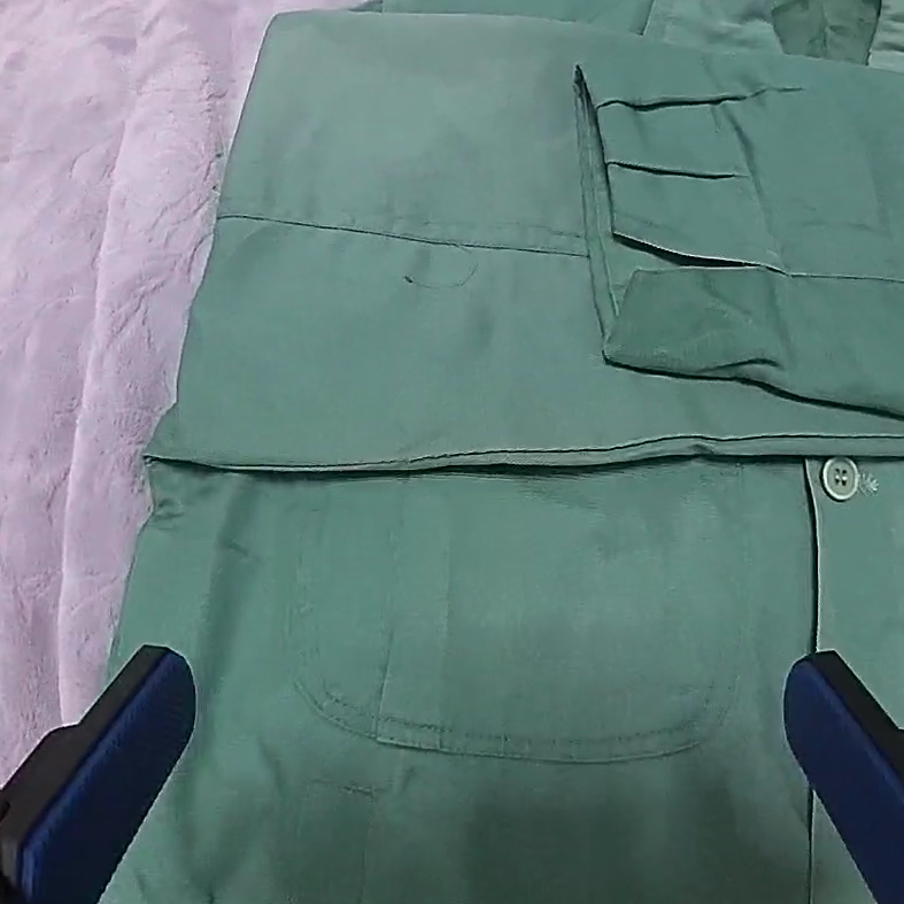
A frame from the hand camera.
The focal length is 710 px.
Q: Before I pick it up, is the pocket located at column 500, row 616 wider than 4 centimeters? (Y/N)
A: Y
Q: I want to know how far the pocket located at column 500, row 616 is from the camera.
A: 21 centimeters
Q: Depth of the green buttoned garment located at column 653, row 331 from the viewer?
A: 23 centimeters
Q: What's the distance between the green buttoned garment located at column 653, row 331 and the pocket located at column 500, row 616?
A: 10 centimeters
